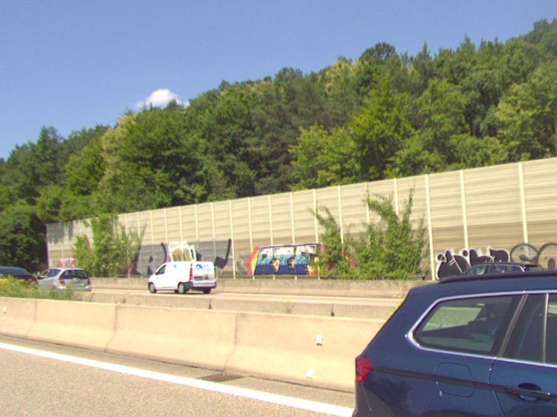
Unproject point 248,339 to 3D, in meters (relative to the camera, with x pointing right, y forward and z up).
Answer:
(-0.40, 8.86, -1.75)

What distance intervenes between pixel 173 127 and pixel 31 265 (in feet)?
99.8

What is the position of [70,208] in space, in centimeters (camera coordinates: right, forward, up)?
(-1920, 6320, -17)

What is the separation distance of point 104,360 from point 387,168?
120 feet

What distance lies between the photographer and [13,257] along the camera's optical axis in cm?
7880

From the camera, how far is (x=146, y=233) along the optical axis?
5097 centimetres

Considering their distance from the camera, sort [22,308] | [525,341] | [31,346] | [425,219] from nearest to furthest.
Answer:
[525,341] < [31,346] < [22,308] < [425,219]

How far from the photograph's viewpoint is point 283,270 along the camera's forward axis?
38678mm

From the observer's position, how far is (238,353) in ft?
29.3

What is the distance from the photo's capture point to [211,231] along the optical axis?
146 ft

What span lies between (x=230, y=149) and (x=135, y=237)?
2556cm

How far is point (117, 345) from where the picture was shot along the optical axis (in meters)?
11.4

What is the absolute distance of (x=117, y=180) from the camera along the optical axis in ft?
186

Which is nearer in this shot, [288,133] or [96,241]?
[96,241]

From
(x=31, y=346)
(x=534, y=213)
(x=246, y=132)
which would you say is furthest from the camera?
(x=246, y=132)

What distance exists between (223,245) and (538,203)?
74.5 ft

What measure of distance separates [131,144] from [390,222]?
102ft

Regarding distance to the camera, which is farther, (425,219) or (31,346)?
(425,219)

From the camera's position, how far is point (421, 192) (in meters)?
31.0

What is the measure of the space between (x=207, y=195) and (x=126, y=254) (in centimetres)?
849

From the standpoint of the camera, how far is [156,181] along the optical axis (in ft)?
185

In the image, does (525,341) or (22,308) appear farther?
(22,308)

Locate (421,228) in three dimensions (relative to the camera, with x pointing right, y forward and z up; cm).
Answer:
(706, 3092, -91)
